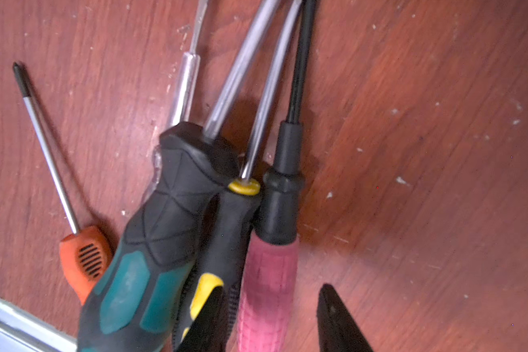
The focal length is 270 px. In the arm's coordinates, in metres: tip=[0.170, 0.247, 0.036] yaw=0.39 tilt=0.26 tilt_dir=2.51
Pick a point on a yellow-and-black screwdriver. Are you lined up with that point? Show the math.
Yellow-and-black screwdriver: pixel (226, 241)
Where the gripper would land: (272, 286)
Error right in the picture ≈ -0.018 m
Error up in the picture ≈ 0.013 m
Picture right, in the arm's axes = (cos(yaw), sin(yaw)) = (cos(0.39), sin(0.39)) = (0.925, 0.380)
Picture up, in the arm's axes = (-sin(yaw), cos(yaw)) = (-0.380, 0.925)
Move = error right × picture right + error up × picture up = -0.018 × (0.925, 0.380) + 0.013 × (-0.380, 0.925) = (-0.022, 0.005) m
New position = tip + move = (0.170, 0.247) + (-0.022, 0.005) = (0.148, 0.252) m
Distance to move = √((-0.022)² + 0.005²) = 0.023 m
Lined up (within 0.02 m)? 0.023 ≥ 0.02, so no
